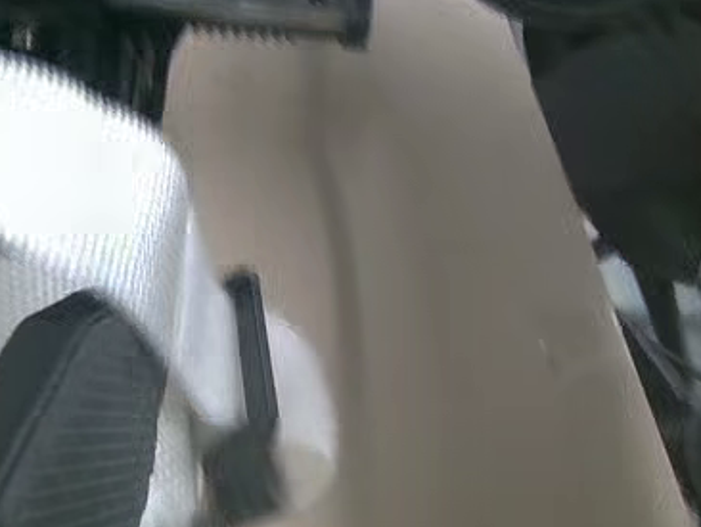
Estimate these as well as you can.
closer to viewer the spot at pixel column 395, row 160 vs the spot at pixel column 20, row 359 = spot at pixel column 20, row 359
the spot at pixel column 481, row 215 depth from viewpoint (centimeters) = 21.4
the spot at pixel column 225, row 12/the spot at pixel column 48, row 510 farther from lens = spot at pixel column 225, row 12
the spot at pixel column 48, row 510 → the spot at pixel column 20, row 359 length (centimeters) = 1.6
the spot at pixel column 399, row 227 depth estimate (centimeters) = 20.2
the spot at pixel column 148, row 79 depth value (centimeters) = 15.0
